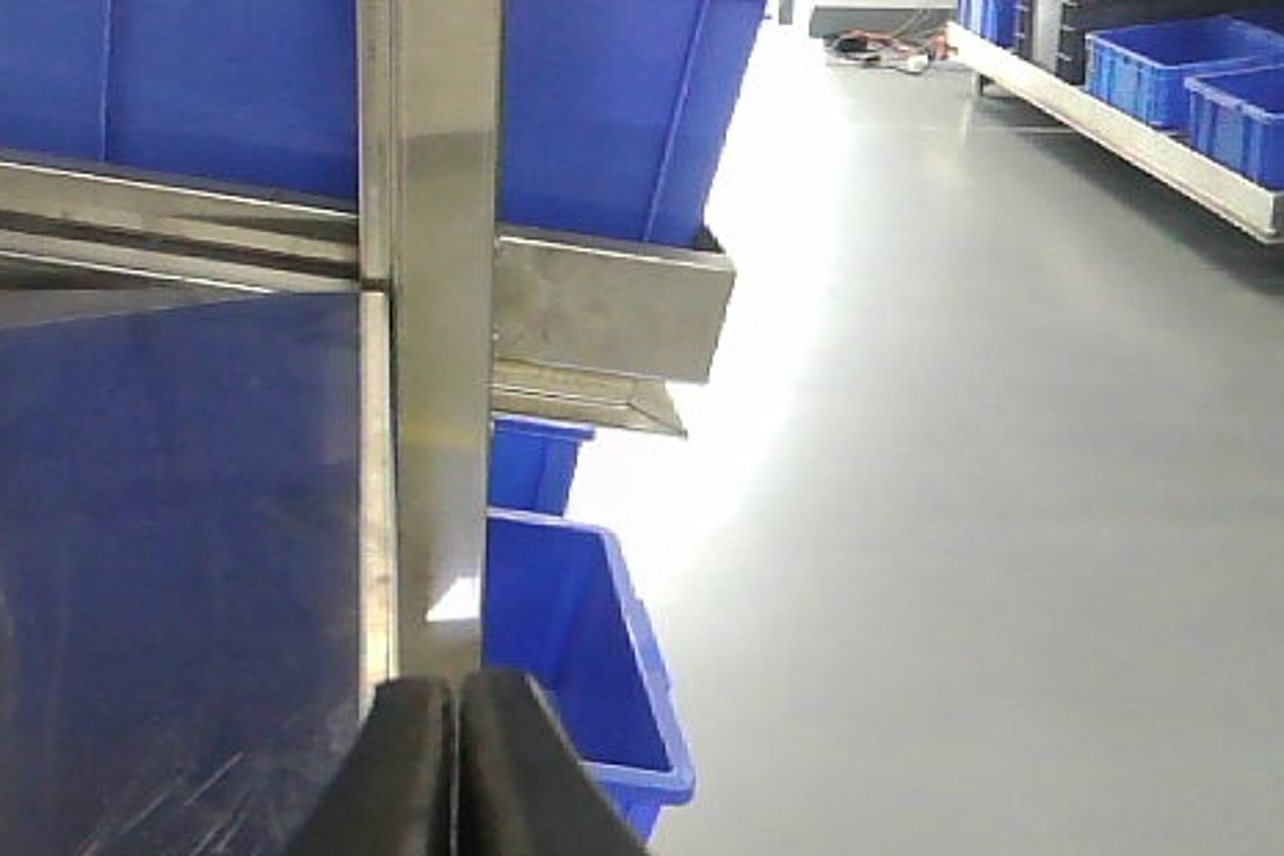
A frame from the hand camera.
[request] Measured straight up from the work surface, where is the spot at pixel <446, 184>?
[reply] Approx. 2.3 inches.
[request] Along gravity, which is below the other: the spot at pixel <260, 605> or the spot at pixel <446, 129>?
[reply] The spot at pixel <260, 605>.
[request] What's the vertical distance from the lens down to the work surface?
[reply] Approx. 8.9 inches.
